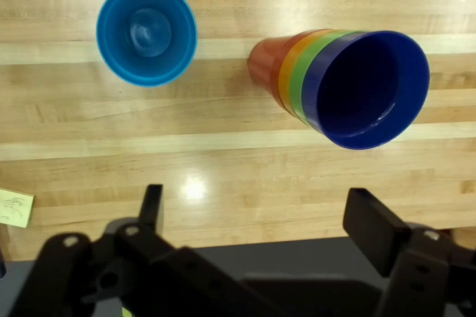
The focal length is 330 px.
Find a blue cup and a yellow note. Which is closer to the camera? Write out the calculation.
Blue cup: at (145, 27), depth ~ 42.3 cm
Yellow note: at (12, 203), depth ~ 48.7 cm
Compare the depths: 42.3 < 48.7
Answer: blue cup
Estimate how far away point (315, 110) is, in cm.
24.8
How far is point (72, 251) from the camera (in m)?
0.10
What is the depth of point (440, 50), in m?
0.48
